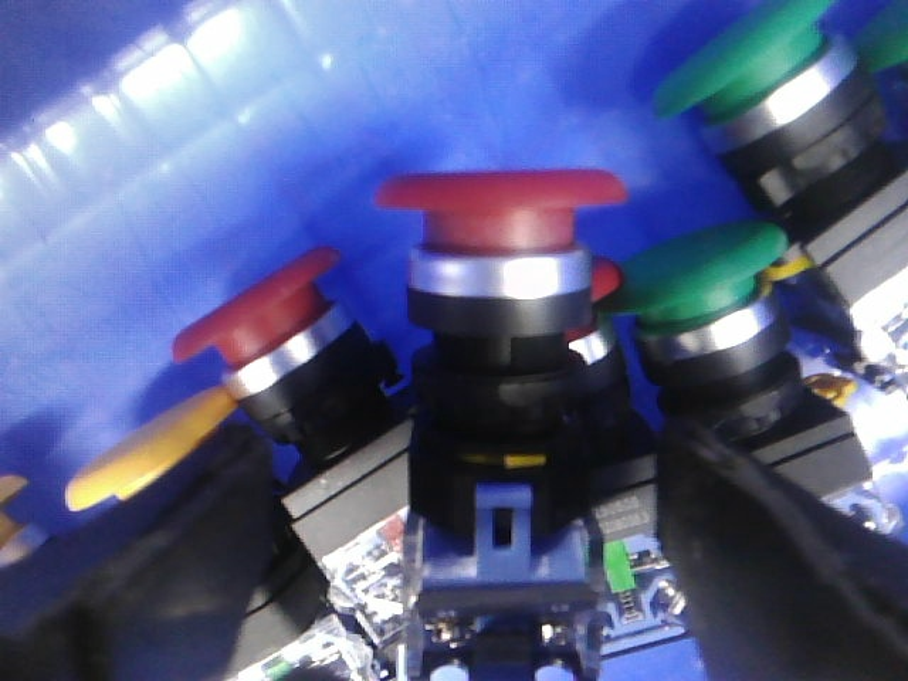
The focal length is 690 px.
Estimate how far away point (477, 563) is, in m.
0.103
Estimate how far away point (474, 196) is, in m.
0.094
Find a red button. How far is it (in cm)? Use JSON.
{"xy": [285, 304], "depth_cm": 13.1}
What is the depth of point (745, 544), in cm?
8.7
